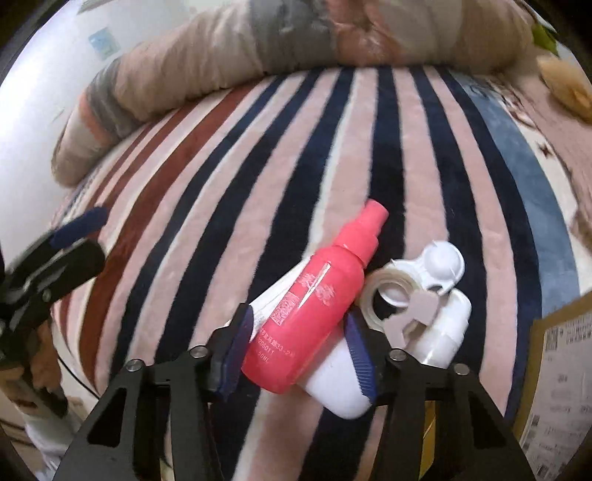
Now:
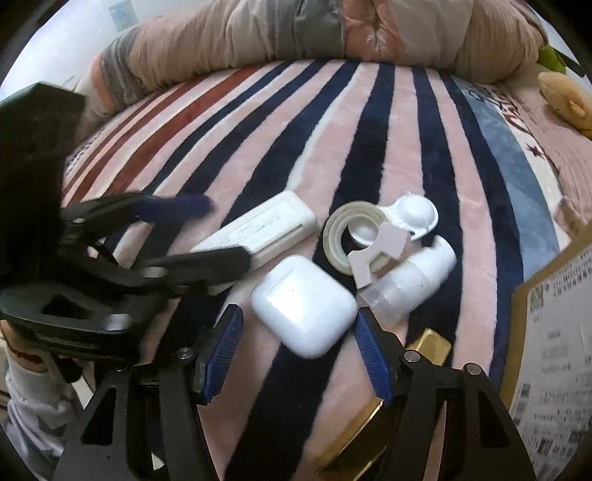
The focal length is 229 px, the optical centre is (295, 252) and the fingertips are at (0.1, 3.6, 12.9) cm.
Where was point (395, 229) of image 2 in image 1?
[426, 298]
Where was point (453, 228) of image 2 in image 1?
[477, 269]
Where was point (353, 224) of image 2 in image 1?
[383, 287]
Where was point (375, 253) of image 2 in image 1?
[408, 321]
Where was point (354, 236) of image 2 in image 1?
[386, 301]
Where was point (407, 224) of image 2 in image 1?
[434, 278]
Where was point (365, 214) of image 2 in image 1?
[395, 280]
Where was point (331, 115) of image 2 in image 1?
[340, 145]
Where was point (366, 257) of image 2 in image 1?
[400, 325]
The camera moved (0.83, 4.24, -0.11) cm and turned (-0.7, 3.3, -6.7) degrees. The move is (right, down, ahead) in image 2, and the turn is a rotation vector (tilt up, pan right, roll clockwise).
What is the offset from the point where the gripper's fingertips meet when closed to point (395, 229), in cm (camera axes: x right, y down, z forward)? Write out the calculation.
Same point in image 1: (426, 298)
Lens distortion: too large to triangulate
Estimated depth ≈ 11.0 cm
Right of the camera ≈ 5.2 cm
Down from the camera ≈ -1.2 cm
Offset = (right, down, depth) - fingertips = (5.2, -1.2, 11.0) - (0.1, 3.6, 12.9) = (5.1, -4.8, -1.9) cm
Between the fingers? no
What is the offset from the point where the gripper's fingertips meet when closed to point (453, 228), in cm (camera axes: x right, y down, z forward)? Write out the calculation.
Same point in image 1: (477, 269)
Lens distortion: too large to triangulate
Estimated depth ≈ 13.1 cm
Right of the camera ≈ 11.0 cm
Down from the camera ≈ -1.7 cm
Offset = (right, down, depth) - fingertips = (11.0, -1.7, 13.1) - (0.1, 3.6, 12.9) = (10.9, -5.3, 0.2) cm
Between the fingers? no
